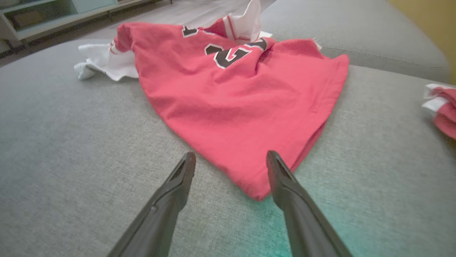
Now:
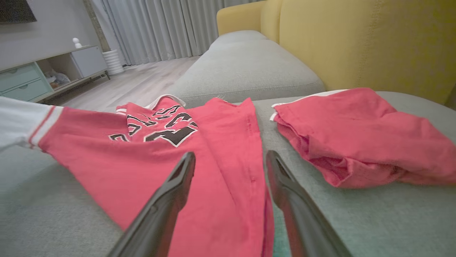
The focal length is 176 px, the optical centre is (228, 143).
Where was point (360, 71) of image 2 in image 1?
out of view
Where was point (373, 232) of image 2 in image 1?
out of view
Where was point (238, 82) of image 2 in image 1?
[339, 38]
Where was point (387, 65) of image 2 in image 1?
out of view
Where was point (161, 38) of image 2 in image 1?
out of view
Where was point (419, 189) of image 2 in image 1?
out of view
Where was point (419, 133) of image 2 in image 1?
out of view
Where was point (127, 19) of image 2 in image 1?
out of view
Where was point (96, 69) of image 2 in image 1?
out of view
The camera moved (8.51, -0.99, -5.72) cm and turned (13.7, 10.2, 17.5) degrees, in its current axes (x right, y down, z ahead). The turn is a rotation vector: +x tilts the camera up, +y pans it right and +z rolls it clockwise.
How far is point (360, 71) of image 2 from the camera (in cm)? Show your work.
In image 1: out of view, so can't triangulate
Estimated depth ≈ 46.0 cm
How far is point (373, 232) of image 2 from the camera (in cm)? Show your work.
In image 1: out of view, so can't triangulate
Estimated depth ≈ 13.1 cm
